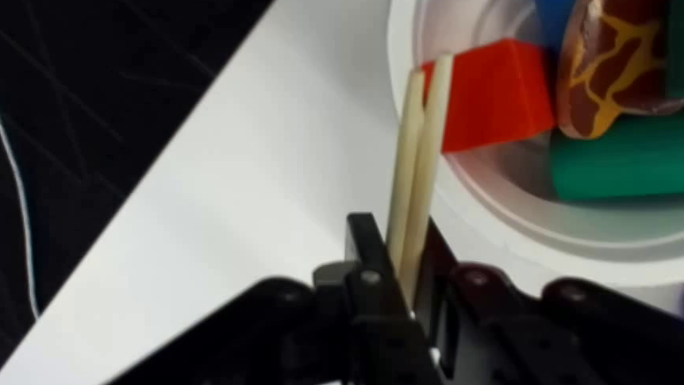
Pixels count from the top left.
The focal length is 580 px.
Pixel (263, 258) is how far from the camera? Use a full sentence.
The estimated depth of pixel (263, 258) from the camera is 0.259 m.

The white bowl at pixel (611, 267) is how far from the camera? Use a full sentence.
The estimated depth of the white bowl at pixel (611, 267) from the camera is 0.203 m.

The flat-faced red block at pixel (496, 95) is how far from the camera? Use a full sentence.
The estimated depth of the flat-faced red block at pixel (496, 95) from the camera is 0.184 m.

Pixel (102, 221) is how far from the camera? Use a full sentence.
The estimated depth of pixel (102, 221) from the camera is 1.008 m.

